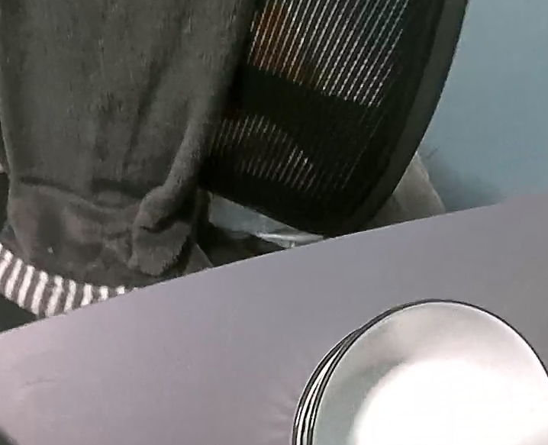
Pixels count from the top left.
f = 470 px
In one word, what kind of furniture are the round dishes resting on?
Table
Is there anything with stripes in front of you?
Yes, the striped fabric edge.
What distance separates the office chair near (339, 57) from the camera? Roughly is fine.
26 cm.
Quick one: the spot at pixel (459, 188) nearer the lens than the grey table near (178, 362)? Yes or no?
No.
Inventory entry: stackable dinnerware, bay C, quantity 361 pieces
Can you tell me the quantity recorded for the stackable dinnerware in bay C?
The recorded quantity is 361 pieces.
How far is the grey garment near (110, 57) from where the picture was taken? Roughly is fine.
29 cm.
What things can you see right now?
I can see a stack of pale, dark-rimmed dishes on a table, a black mesh chair back, and a dark grey cloth with a striped edge.
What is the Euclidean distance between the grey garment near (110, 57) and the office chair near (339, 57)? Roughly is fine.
15 cm.
